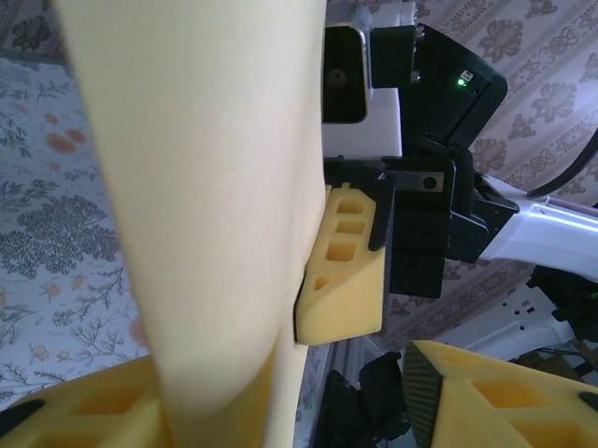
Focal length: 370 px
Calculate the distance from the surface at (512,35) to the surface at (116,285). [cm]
70.8cm
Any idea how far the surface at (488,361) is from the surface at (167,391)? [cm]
6.4cm
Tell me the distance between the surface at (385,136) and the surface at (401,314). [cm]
69.1cm
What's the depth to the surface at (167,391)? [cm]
6.5cm
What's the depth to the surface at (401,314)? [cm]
80.4cm
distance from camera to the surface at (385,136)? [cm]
18.2cm
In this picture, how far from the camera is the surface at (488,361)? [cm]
7.5cm
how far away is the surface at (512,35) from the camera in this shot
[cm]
59.9cm
